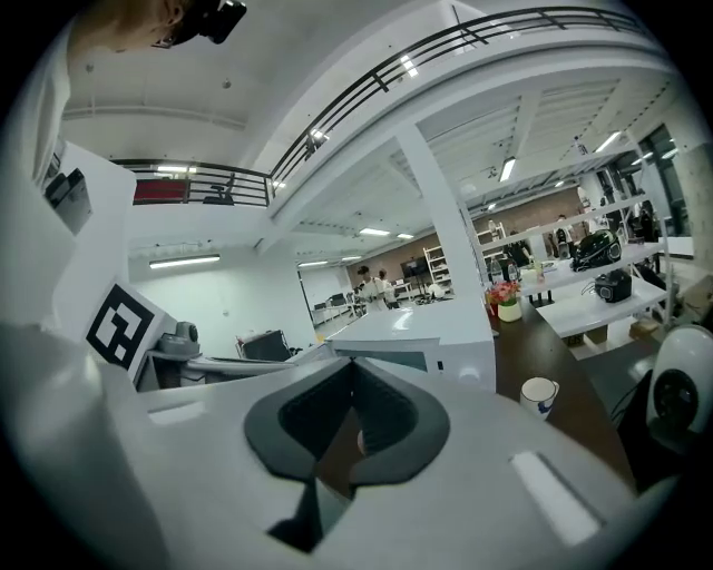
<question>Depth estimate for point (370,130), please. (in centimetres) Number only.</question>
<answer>131.6</answer>
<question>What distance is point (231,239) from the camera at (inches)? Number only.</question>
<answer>106.8</answer>
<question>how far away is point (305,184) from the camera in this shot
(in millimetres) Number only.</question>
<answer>1975</answer>
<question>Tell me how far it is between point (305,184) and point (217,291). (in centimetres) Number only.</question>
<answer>265.1</answer>
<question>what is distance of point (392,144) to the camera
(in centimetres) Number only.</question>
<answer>131.6</answer>
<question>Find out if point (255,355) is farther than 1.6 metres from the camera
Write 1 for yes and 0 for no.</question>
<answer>1</answer>
